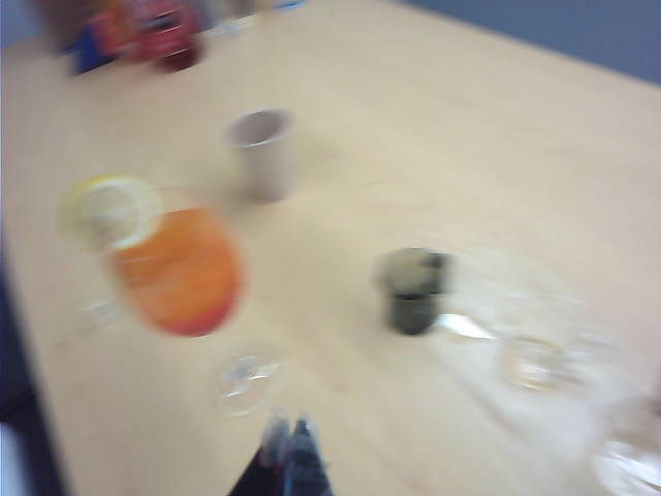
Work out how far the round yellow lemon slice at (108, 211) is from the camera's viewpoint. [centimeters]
Around 30 centimeters
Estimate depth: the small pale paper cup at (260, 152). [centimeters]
Around 53 centimeters
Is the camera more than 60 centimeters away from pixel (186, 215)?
No
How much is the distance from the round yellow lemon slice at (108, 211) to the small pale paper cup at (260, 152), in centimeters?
Around 25 centimeters
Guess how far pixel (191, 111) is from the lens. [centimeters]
Around 79 centimeters
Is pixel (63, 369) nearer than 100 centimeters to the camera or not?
Yes
